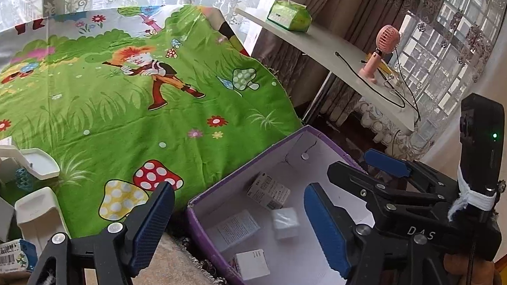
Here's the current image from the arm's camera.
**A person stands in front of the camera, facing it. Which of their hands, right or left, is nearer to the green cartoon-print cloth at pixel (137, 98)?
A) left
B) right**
B

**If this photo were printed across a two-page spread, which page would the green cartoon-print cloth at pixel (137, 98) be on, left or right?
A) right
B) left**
B

